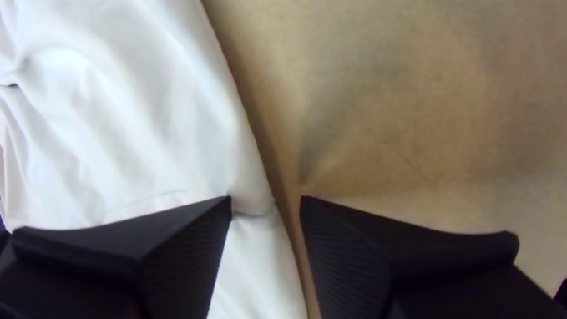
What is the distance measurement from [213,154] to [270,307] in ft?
0.290

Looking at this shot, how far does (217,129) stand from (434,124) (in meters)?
0.087

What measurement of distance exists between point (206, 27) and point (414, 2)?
8.6 cm

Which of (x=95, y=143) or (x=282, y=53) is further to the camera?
(x=95, y=143)

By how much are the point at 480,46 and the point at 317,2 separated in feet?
0.214

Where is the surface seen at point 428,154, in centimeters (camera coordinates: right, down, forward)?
(5.6, -0.1, 10.1)

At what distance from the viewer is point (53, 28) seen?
150mm

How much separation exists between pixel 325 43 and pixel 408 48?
32 mm

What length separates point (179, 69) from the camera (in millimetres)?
119

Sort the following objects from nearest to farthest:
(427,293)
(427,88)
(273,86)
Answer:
(427,293)
(427,88)
(273,86)

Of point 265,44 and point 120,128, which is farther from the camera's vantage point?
point 120,128

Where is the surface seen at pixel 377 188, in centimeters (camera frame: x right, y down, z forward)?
(3.8, 1.2, 11.3)

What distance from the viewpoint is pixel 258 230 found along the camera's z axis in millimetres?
126

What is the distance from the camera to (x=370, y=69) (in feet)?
0.328

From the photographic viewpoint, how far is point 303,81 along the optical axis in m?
0.111

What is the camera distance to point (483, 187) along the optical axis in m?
0.095

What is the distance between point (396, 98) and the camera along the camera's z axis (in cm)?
9.9

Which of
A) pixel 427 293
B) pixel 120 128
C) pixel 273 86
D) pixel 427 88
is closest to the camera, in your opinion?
pixel 427 293

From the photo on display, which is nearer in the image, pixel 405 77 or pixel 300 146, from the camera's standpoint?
pixel 405 77

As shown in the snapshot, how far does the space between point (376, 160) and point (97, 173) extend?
180 mm

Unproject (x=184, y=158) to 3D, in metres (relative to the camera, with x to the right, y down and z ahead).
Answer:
(-0.046, 0.000, 0.130)

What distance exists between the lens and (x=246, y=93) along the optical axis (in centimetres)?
12.0

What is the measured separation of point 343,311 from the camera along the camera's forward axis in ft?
0.228
